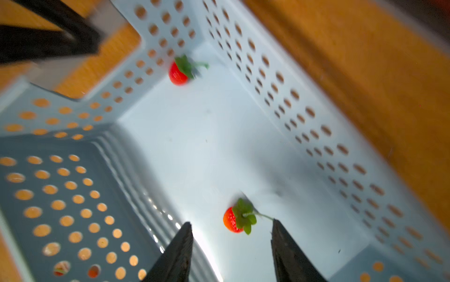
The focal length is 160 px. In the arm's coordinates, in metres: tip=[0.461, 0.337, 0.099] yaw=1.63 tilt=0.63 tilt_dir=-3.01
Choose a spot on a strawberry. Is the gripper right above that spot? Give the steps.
Strawberry: pixel (181, 68)
Spot straight below the gripper: (230, 201)
Error right in the image ≈ -0.056 m
Error up in the image ≈ 0.142 m
Image right, in the arm's axes = (cos(yaw), sin(yaw)) = (cos(1.63), sin(1.63)) = (-0.059, 0.998)
Image up, in the arm's axes = (-sin(yaw), cos(yaw)) = (-0.998, -0.059)
Move = error right × image right + error up × image up = -0.056 × (-0.059, 0.998) + 0.142 × (-0.998, -0.059) = (-0.138, -0.064) m
Goal = tip + move = (0.461, 0.337) + (-0.138, -0.064) = (0.323, 0.273) m
Distance to move = √((-0.138)² + (-0.064)²) = 0.152 m
Lined up (within 0.02 m)? 0.152 ≥ 0.02, so no
